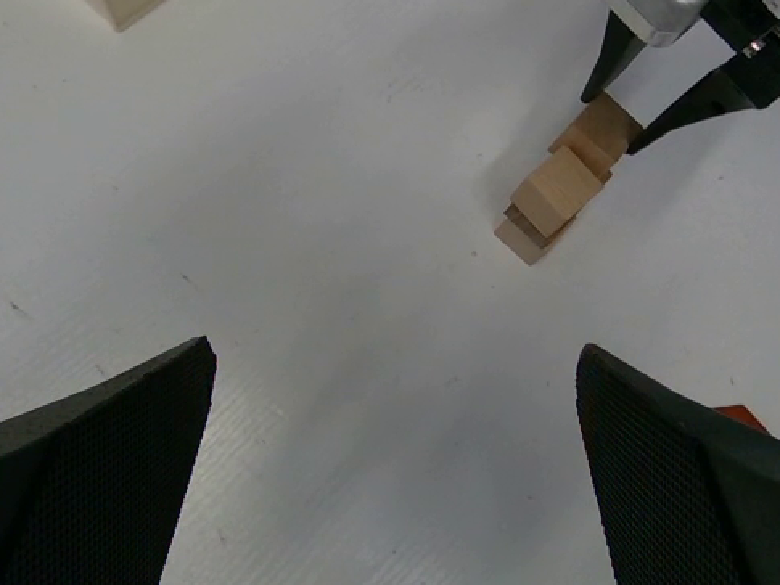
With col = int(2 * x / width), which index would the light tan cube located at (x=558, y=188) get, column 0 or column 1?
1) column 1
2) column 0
1) column 1
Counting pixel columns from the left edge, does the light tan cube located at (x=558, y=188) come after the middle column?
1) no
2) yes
2) yes
